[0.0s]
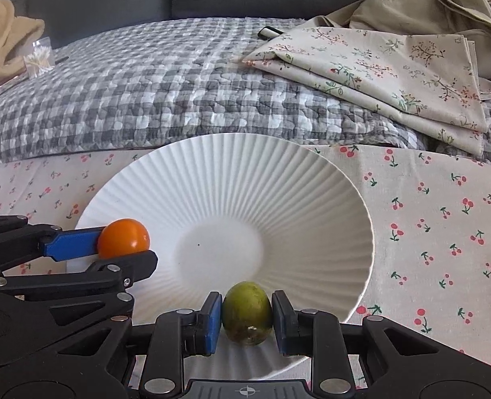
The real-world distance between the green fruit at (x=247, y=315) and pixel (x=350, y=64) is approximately 33.6 centimetres.
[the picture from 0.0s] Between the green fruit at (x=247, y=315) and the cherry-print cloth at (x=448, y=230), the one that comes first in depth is the green fruit.
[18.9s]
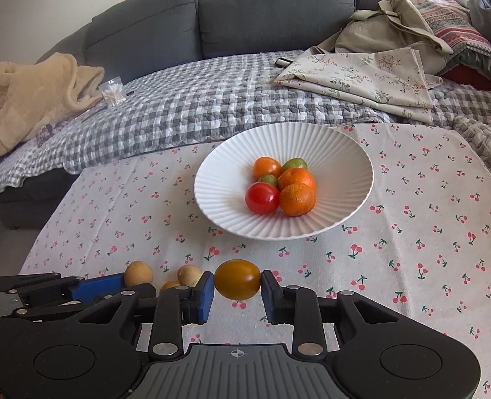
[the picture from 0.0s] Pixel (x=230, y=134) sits 27.4 centimetres from the camera.
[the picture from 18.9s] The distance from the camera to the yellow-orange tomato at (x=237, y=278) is 13.1 centimetres.
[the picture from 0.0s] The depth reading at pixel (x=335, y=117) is 30.3 centimetres.
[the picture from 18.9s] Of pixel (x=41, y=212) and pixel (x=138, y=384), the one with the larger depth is pixel (x=41, y=212).
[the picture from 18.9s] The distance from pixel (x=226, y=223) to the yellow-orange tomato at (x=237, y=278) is 12.0 centimetres.
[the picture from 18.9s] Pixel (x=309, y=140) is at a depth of 34.3 centimetres.
